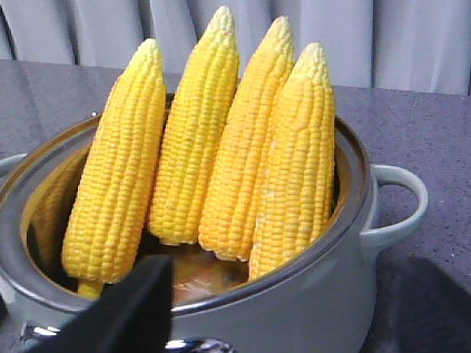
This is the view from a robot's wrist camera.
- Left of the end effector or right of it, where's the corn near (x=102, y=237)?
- For the corn near (x=102, y=237), it's left.
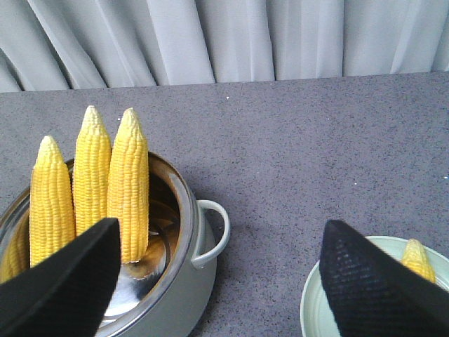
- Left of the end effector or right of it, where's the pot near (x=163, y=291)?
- For the pot near (x=163, y=291), it's left.
